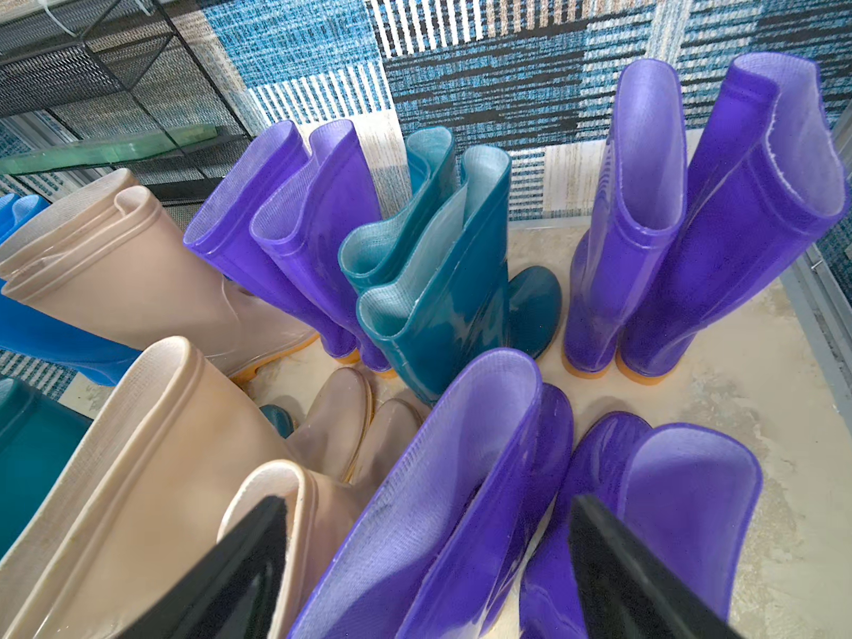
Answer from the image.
Pulling a string tight with the beige boot located at (120, 280) as the anchor and the tall purple rain boot located at (641, 187) as the far end, which way does it stretch in the image, right or left?
a: right b: left
a

If I'm facing the camera, should I look to my left or right of the beige boot located at (120, 280) to find the tall purple rain boot located at (641, 187)?
a: left b: right
a

If the beige boot located at (120, 280) and the tall purple rain boot located at (641, 187) swapped places, would the beige boot located at (120, 280) end up closer to the camera than it is now?
a: no b: yes
b

Rebuilding this photo as paper cutout layers, should the beige boot located at (120, 280) be placed in front of the tall purple rain boot located at (641, 187)?
a: no b: yes
a

